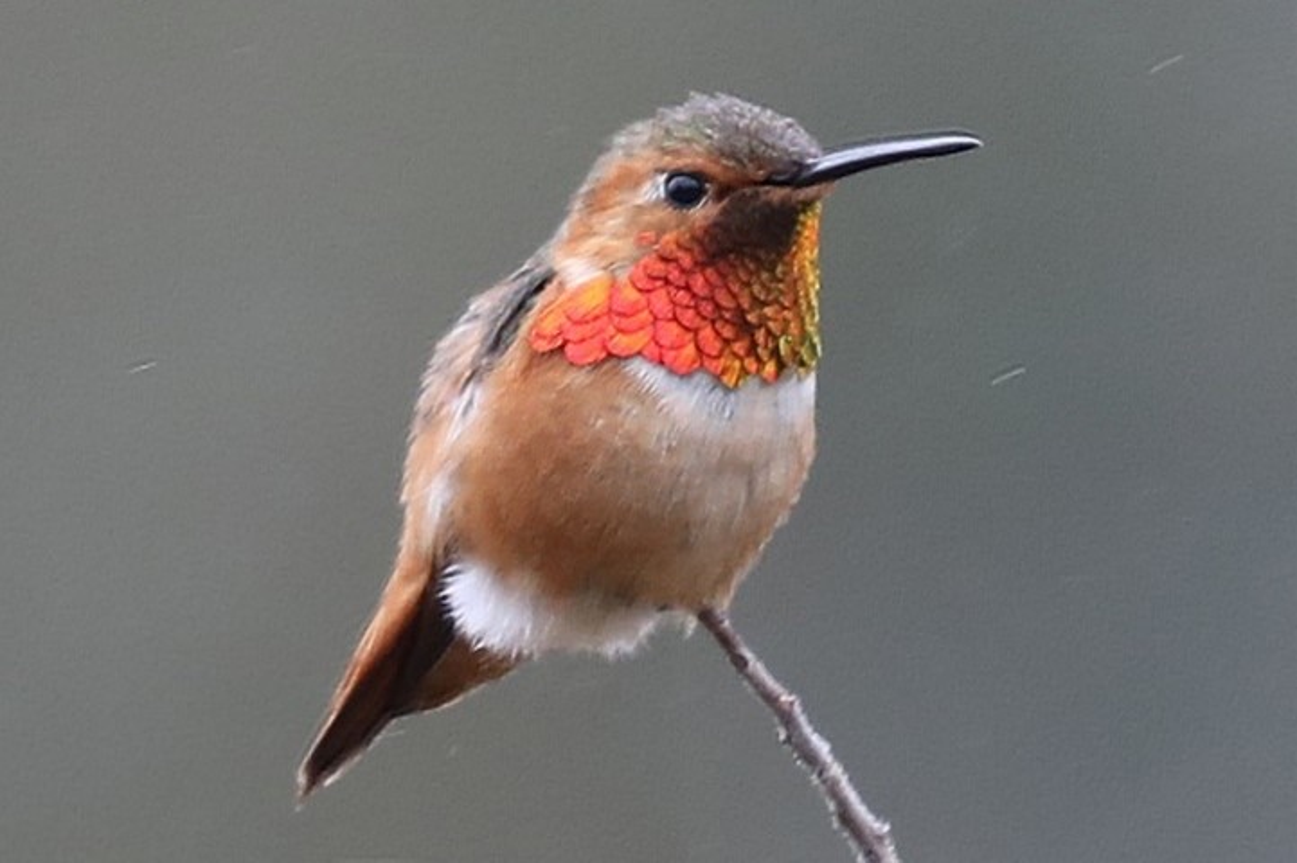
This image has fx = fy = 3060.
the male allen's hummingbird near [612, 414]–the surface at [695, 689] distance:
9.3cm
the surface at [862, 437]–the surface at [465, 362] distance:
8.4cm
farther item, the surface at [1144, 261] vs the surface at [465, 362]:
The surface at [1144, 261]
